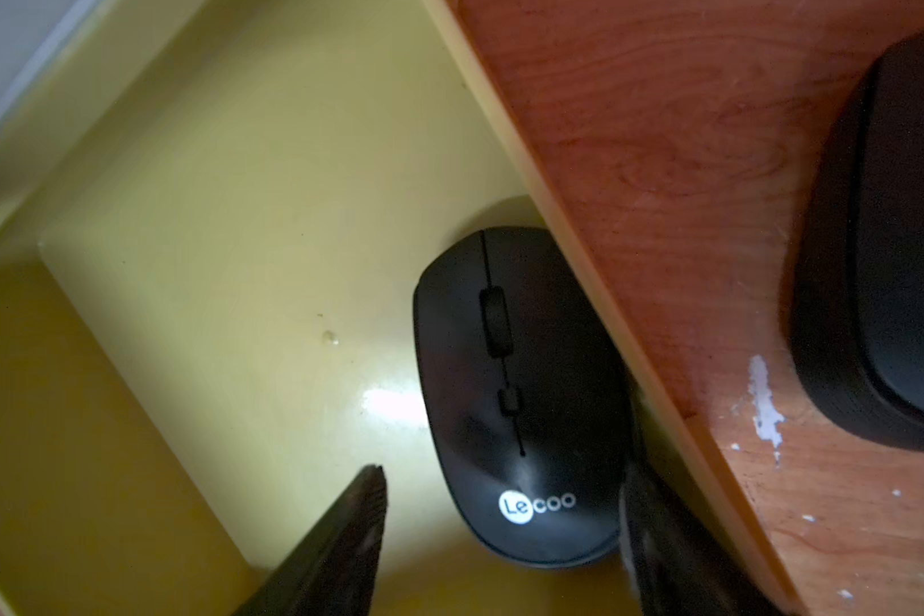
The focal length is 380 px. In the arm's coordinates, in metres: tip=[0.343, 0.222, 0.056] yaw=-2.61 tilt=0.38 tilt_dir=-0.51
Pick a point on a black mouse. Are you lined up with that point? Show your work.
Black mouse: at (516, 396)
Where the gripper would land: (514, 477)
Offset right in the image ~ -0.001 m
Offset up in the image ~ 0.019 m
Image right, in the arm's axes = (cos(yaw), sin(yaw)) = (cos(-2.61), sin(-2.61)) = (-0.862, -0.507)
Image up, in the arm's axes = (-sin(yaw), cos(yaw)) = (0.507, -0.862)
Move = offset right * image right + offset up * image up = -0.001 * (-0.862, -0.507) + 0.019 * (0.507, -0.862) = (0.010, -0.016) m
Goal = tip + move = (0.343, 0.222) + (0.010, -0.016) = (0.353, 0.206) m
Distance to move = sqrt(0.010**2 + (-0.016)**2) = 0.019 m
Lined up (within 0.02 m)? 0.019 < 0.02, so yes
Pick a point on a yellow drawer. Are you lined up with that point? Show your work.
Yellow drawer: at (240, 201)
Where the gripper would land: (514, 477)
Offset right in the image ~ -0.107 m
Offset up in the image ~ 0.066 m
Image right, in the arm's axes = (cos(yaw), sin(yaw)) = (cos(-2.61), sin(-2.61)) = (-0.862, -0.507)
Image up, in the arm's axes = (-sin(yaw), cos(yaw)) = (0.507, -0.862)
Move = offset right * image right + offset up * image up = -0.107 * (-0.862, -0.507) + 0.066 * (0.507, -0.862) = (0.126, -0.003) m
Goal = tip + move = (0.343, 0.222) + (0.126, -0.003) = (0.469, 0.219) m
Distance to move = sqrt(0.126**2 + (-0.003)**2) = 0.126 m
Lined up (within 0.02 m)? 0.126 >= 0.02, so no
